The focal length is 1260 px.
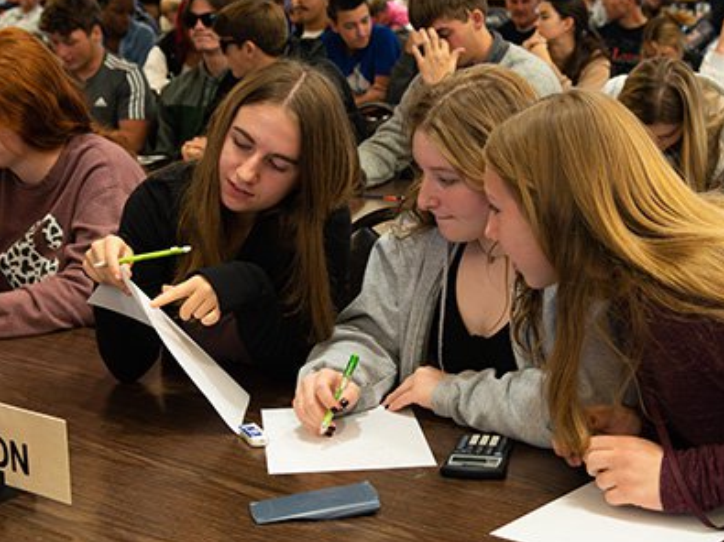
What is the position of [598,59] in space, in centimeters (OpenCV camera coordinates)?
(117, -105, 620)

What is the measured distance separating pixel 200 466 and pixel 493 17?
337 inches

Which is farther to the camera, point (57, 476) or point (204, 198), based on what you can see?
point (204, 198)

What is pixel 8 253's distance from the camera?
2600 millimetres

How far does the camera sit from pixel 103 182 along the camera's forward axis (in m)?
2.51

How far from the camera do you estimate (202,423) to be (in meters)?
1.81

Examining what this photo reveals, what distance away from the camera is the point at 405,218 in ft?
6.74

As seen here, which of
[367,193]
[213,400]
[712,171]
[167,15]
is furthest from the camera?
[167,15]

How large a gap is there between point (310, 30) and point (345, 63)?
712mm

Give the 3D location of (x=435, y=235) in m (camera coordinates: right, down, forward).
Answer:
(0.12, -0.06, 2.01)

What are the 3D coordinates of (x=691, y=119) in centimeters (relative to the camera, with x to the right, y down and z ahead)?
(81, -37, 307)

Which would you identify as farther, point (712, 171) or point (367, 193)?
point (367, 193)

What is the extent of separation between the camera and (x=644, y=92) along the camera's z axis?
3.07 m

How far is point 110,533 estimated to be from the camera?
1436mm

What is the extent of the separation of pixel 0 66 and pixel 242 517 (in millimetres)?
1322

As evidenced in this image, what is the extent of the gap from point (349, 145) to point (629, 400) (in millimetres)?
717

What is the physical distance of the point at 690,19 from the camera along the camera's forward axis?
975cm

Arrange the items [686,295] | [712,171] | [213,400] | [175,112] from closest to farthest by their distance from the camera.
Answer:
[686,295]
[213,400]
[712,171]
[175,112]

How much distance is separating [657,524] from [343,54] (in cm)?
620

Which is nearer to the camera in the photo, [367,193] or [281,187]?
[281,187]

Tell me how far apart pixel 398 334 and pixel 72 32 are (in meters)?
3.47

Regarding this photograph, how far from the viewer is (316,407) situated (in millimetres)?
1771

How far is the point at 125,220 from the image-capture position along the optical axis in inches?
86.0
